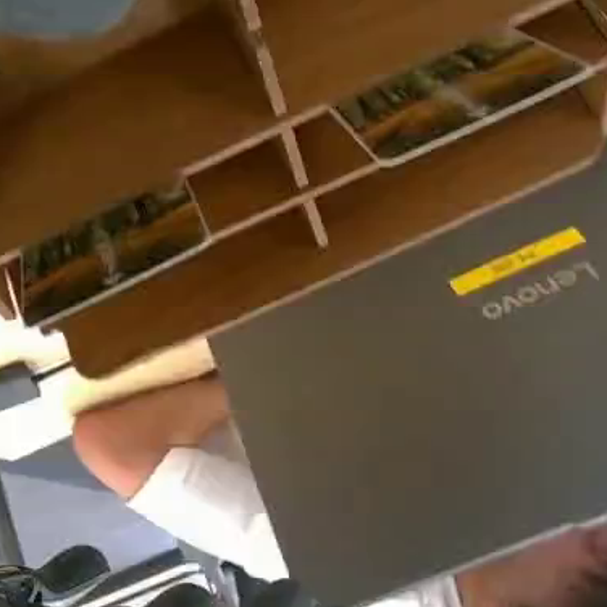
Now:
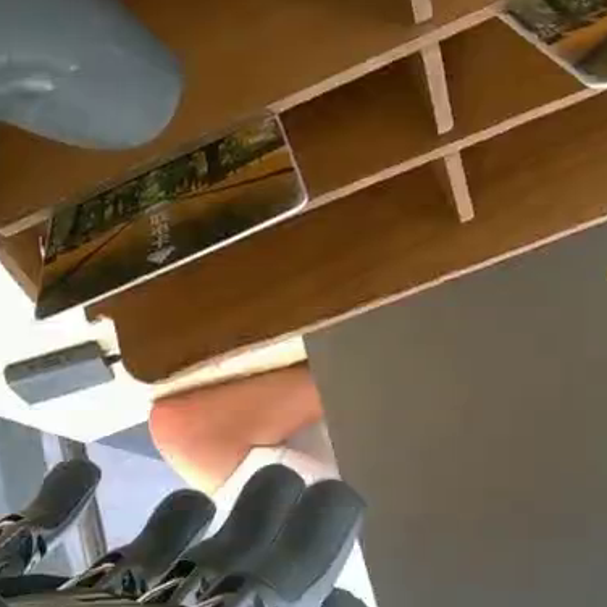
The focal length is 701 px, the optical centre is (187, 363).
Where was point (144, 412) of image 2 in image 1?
[66, 428]
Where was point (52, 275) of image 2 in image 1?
[33, 295]
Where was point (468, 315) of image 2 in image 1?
[344, 319]
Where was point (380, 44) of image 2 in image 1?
[253, 128]
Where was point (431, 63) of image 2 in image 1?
[289, 142]
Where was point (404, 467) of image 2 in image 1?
[299, 446]
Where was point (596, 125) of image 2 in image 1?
[404, 178]
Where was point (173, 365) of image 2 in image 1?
[111, 364]
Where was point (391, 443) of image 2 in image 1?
[288, 428]
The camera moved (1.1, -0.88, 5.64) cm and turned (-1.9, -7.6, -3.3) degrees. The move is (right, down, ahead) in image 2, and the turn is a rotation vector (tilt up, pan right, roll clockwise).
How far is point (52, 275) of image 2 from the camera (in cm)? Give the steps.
In image 1: (33, 295)
Lens distortion: small
Corrected for the turn = (33, 295) rotated by (1.9, 7.6, 3.3) degrees = (133, 267)
Parallax in x = 133 - 52 = 81 px
Pixels from centre = 133 - 187 = -54 px
Depth = (focal length * move right - pixels from centre * move ahead) / parallax = (701 * 1.1 - (-54) * 5.64) / 81 = (771.1 - (-304.56)) / 81 = 1075.66 / 81 = 13.3 cm
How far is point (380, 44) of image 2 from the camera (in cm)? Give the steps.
In image 1: (253, 128)
Lens distortion: small
Corrected for the turn = (253, 128) rotated by (1.9, 7.6, 3.3) degrees = (365, 103)
Parallax in y = 103 - 44 = 59 px
Pixels from centre = 103 - 363 = -260 px
Depth = (focal length * move down - pixels from centre * move ahead) / parallax = (701 * (-0.88) - (-260) * 5.64) / 59 = (-616.88 - (-1466.4)) / 59 = 849.52 / 59 = 14.4 cm
